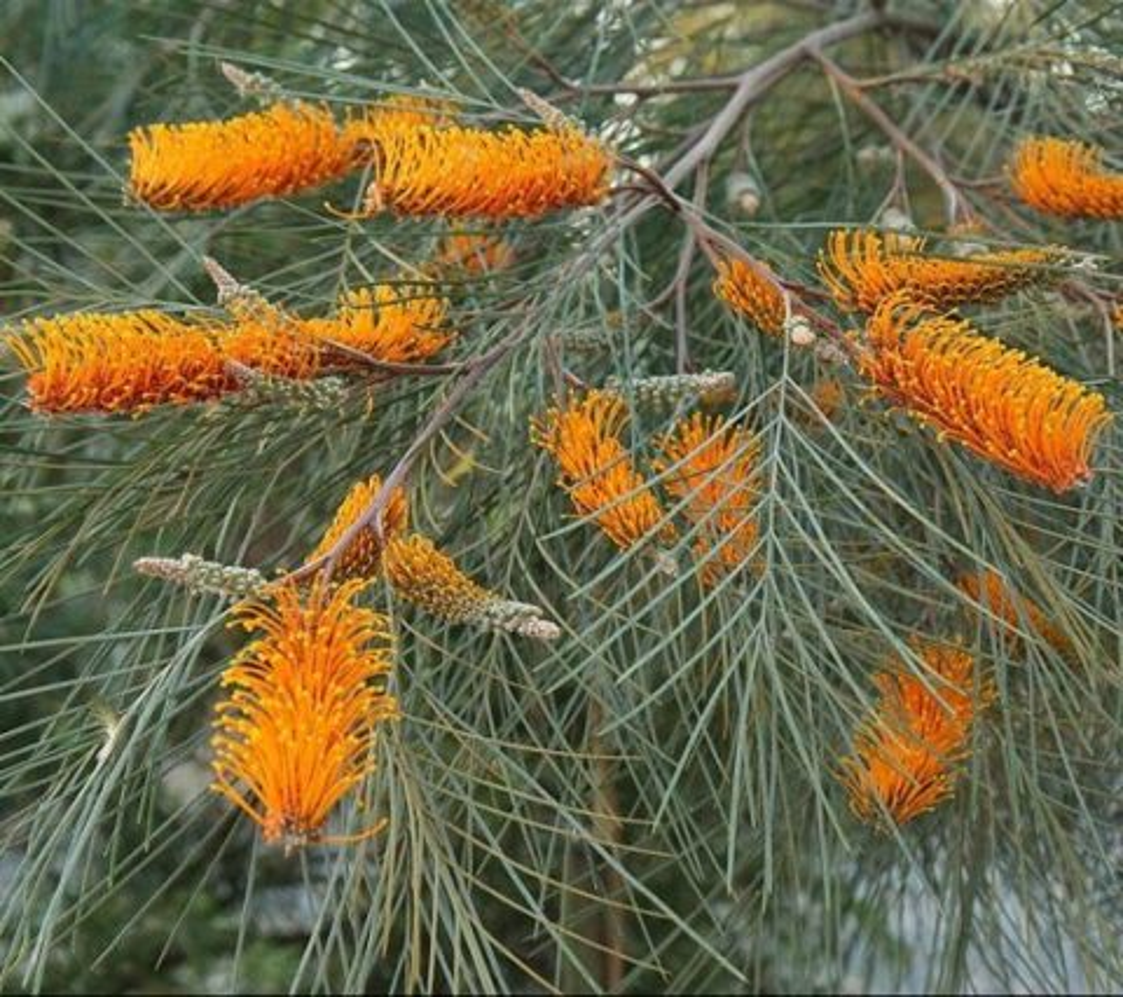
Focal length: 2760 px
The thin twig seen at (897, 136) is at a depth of 158 cm.
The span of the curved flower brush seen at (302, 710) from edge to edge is 7 cm.
